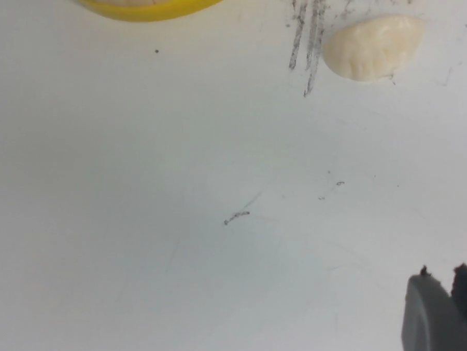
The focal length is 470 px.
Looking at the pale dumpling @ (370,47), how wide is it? 3.1 cm
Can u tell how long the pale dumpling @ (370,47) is 5.3 cm
